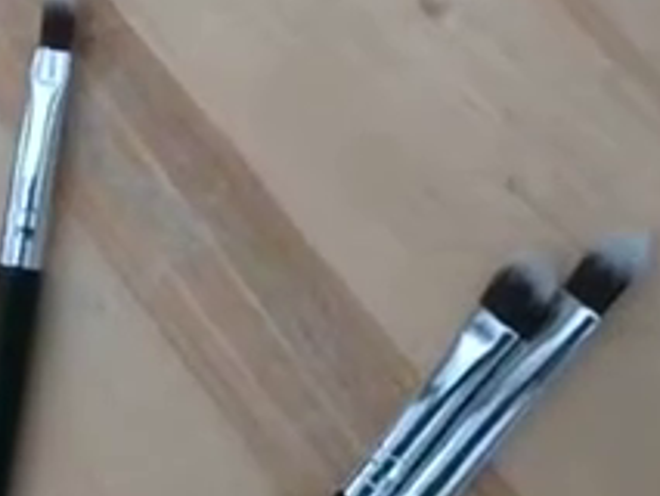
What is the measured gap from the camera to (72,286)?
143mm

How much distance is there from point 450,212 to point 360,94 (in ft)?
0.063

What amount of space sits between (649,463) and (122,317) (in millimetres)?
73

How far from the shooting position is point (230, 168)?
0.450 ft

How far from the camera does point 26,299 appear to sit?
0.471 ft

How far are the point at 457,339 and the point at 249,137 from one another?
0.039 metres

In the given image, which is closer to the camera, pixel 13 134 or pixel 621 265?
pixel 621 265

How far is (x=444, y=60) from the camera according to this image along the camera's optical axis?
12.9 cm

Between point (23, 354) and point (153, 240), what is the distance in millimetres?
25

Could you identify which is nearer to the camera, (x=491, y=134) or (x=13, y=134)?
(x=491, y=134)

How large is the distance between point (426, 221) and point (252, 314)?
0.087ft

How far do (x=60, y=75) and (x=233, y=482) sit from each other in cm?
6.0

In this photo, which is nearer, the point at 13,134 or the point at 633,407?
the point at 633,407

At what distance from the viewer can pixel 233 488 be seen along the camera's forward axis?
0.439ft

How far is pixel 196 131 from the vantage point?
13.9 cm

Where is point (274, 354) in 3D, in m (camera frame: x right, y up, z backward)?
(-0.007, -0.014, -0.133)

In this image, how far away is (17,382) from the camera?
14.4 cm

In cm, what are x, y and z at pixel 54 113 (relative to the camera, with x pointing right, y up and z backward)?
(-3.8, 1.8, -14.4)

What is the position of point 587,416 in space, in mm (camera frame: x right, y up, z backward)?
(32, -21, -120)

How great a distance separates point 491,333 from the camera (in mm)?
122

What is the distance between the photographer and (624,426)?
0.391ft
